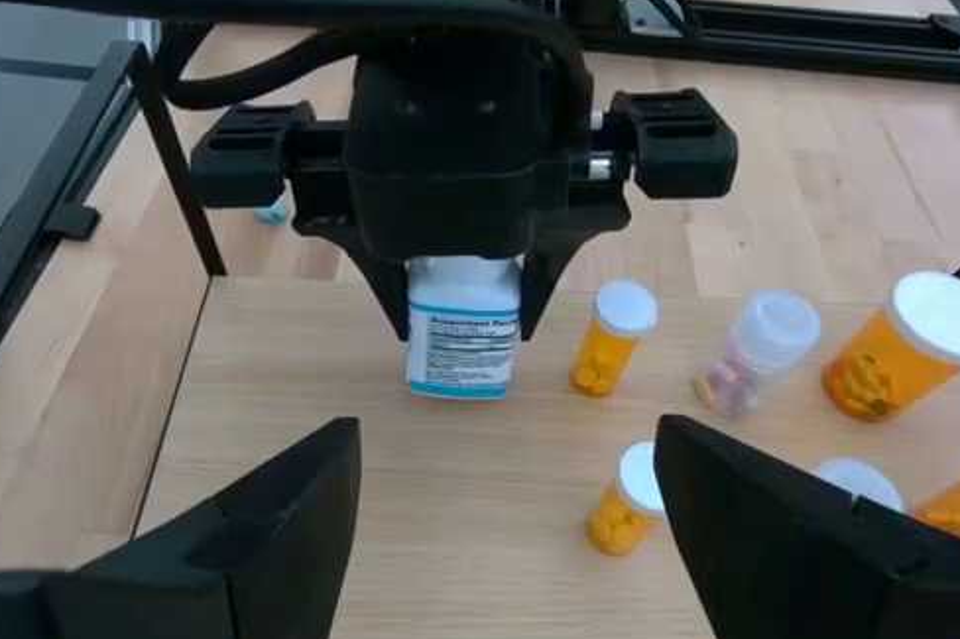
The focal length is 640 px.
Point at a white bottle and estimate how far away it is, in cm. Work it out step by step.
Pixel: (463, 288)
Opposite edges: (409, 326), (517, 328)
Size in pixels = sqrt((517 - 409)^2 + (328 - 326)^2) = 108 px
Physical size ≈ 4.5 cm
Depth = focal length * physical size / size in pixels = 640 * 4.5 / 108 = 26.7 cm
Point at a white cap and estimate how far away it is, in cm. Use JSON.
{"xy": [943, 315], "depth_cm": 26.6}
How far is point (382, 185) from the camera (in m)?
0.16
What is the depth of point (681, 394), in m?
0.32
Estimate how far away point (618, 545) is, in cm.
26.1
